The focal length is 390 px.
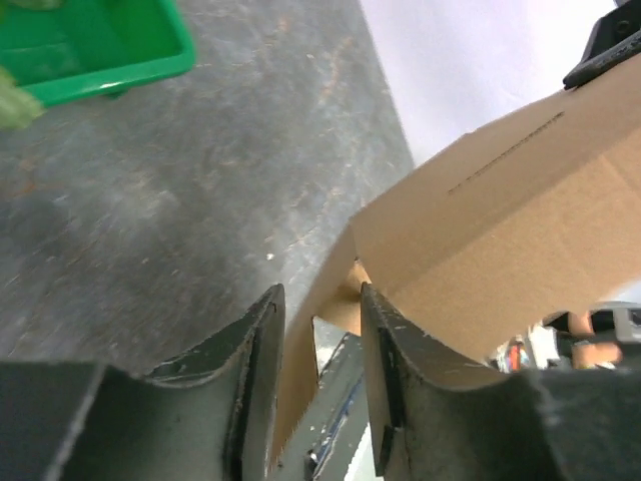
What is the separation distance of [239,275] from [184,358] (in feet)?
0.968

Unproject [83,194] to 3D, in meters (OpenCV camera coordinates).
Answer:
(-0.165, -0.032, 0.265)

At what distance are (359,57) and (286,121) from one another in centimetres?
26.0

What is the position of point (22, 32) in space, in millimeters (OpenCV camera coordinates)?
(-192, -132, 246)

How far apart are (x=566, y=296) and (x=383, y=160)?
53.8 cm

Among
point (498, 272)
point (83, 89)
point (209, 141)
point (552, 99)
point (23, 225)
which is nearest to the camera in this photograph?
point (498, 272)

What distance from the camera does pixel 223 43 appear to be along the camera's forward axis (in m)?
0.394

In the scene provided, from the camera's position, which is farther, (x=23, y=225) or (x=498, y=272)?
(x=23, y=225)

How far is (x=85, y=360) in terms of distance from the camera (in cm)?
25.3

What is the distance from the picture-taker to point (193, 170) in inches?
13.48

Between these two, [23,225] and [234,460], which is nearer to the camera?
[234,460]

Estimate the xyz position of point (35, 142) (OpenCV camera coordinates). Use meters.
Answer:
(-0.184, -0.062, 0.246)

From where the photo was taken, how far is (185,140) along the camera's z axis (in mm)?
339

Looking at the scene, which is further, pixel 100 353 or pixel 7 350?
pixel 100 353

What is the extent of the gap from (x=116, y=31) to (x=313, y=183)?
257mm

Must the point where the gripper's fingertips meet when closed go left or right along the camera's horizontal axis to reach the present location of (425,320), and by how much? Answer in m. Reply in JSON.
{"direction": "right", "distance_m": 0.039}

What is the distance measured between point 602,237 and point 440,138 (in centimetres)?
67.8

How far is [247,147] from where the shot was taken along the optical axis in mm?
401

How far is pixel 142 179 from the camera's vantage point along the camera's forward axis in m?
0.303

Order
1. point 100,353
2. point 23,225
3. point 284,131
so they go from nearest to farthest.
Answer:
point 23,225
point 100,353
point 284,131

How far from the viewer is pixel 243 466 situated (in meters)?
0.081

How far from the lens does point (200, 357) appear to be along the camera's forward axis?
0.080 m

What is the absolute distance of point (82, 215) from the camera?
26.3cm

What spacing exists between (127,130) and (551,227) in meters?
0.292

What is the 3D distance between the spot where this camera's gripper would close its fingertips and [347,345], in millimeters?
367

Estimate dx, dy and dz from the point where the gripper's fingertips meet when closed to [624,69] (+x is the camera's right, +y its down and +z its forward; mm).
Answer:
(119, -86, 2)

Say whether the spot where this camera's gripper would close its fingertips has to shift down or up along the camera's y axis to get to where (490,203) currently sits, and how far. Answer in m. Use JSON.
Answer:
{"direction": "up", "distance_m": 0.033}
